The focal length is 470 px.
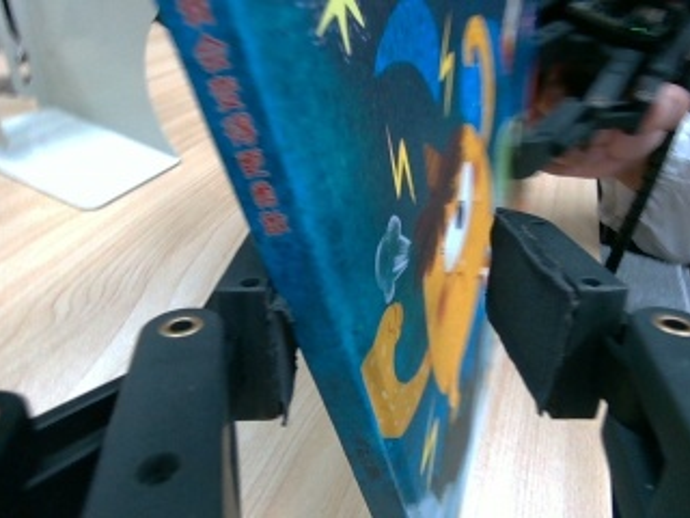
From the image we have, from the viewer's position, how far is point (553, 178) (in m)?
0.455

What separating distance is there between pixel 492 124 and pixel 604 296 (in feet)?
0.337

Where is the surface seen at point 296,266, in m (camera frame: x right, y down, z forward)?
(-0.007, 0.001, 0.072)

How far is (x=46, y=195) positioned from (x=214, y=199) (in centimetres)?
10.5

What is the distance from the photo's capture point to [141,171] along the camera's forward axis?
1.133 feet

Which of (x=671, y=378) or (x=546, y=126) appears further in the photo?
(x=546, y=126)

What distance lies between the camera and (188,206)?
0.328 m

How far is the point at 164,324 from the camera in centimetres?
7.6

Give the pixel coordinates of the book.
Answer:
[341,139]

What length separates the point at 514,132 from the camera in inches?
7.59

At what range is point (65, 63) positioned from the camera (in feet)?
1.199

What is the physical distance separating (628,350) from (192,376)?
0.065 meters

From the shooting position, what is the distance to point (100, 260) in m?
0.275

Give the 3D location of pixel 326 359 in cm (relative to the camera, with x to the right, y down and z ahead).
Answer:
(-0.3, 1.7, 8.1)

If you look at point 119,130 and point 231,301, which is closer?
point 231,301

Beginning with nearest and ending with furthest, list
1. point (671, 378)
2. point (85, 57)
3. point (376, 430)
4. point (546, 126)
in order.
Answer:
point (671, 378), point (376, 430), point (546, 126), point (85, 57)

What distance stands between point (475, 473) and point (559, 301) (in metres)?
0.157

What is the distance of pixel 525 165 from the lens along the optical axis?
20.2 centimetres
